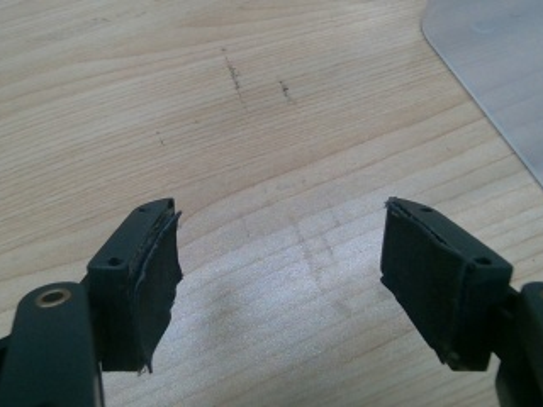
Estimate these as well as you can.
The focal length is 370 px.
Find the bare bench and give the pixel.
=> (138,102)
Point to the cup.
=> No cup in view, so I can't say.
The surface at (360,273) — depth? A rough figure will do. Tell me briefly.
=> The camera is 14 cm from the surface at (360,273).
Give an estimate of the distance between the surface at (129,75) and the surface at (508,233). A rough figure will do. Tell me briefly.
=> 18 cm
